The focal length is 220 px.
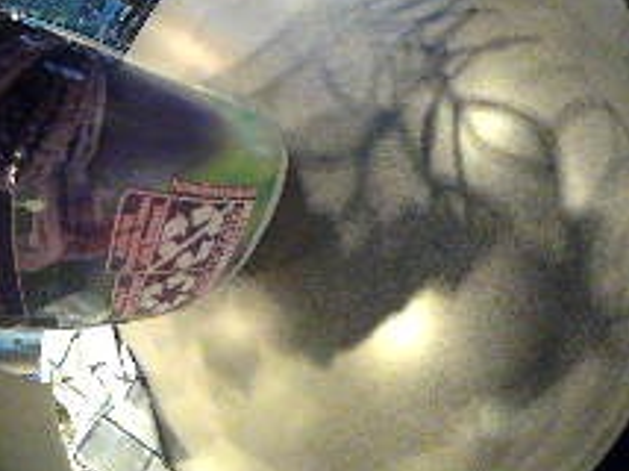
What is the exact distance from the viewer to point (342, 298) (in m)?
0.066

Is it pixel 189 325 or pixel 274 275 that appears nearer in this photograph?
pixel 274 275

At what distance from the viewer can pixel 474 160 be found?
0.050 m

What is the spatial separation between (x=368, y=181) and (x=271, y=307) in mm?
54

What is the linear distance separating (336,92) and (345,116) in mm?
11

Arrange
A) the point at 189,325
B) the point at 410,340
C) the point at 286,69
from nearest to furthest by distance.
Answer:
1. the point at 410,340
2. the point at 286,69
3. the point at 189,325

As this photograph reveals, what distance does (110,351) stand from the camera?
0.475ft

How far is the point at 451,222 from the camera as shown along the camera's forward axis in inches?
2.09

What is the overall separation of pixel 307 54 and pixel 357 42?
0.071 ft

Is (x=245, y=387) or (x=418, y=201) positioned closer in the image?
(x=418, y=201)

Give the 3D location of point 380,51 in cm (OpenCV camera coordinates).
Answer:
(2.5, -6.2, 6.0)

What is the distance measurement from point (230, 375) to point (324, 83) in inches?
4.95

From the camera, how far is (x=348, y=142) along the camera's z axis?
6.5 cm

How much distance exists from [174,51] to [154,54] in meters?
0.078

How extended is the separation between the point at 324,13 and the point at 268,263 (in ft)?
0.361

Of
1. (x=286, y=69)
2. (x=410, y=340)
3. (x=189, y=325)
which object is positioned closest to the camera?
(x=410, y=340)

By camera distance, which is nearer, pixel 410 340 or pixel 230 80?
pixel 410 340

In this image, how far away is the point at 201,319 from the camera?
9.5cm

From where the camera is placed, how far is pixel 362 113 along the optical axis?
0.063 metres

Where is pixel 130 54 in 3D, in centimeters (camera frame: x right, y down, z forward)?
(-33.4, -33.1, 23.2)

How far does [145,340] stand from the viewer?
0.128m

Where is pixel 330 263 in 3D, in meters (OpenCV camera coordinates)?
(0.005, 0.009, 0.068)

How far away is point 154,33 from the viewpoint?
177mm
